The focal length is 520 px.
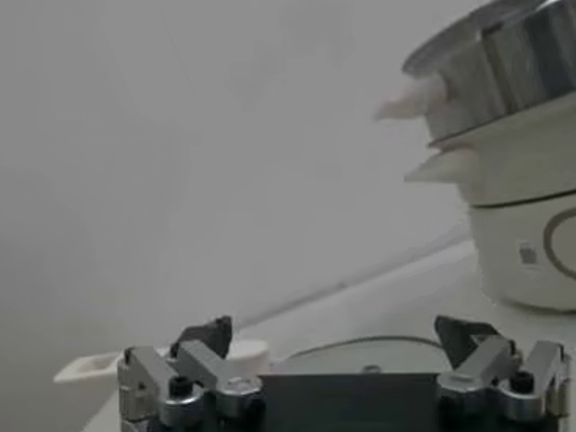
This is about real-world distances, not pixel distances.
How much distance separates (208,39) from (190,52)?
0.102ft

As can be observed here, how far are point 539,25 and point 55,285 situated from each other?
0.678 metres

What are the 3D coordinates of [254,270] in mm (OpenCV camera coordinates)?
(-47, 76, 735)

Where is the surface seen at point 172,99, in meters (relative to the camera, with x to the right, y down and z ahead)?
(-0.158, -0.161, 0.712)

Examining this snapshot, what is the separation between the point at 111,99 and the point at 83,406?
0.432 metres

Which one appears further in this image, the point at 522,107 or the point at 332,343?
the point at 332,343

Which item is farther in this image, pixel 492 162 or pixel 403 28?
pixel 403 28

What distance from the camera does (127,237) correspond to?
0.728 metres

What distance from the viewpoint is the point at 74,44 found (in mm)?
703

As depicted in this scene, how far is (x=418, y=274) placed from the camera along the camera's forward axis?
25.14 inches

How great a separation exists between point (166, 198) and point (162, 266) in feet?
0.319

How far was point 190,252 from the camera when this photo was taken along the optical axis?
731 millimetres

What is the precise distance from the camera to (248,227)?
0.729 meters

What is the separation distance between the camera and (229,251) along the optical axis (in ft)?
2.401

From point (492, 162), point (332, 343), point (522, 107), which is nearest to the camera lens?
point (522, 107)

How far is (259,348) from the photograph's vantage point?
0.350 meters

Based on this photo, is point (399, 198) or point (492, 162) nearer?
point (492, 162)

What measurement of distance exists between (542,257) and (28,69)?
2.226 feet

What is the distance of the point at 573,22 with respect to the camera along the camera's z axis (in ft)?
0.929

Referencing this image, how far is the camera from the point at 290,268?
735 millimetres

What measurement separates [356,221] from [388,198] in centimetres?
5.7

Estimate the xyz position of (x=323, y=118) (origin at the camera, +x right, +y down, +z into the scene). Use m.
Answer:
(0.050, -0.137, 0.717)

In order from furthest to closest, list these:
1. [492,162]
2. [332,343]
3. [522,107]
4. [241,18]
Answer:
[241,18]
[332,343]
[492,162]
[522,107]
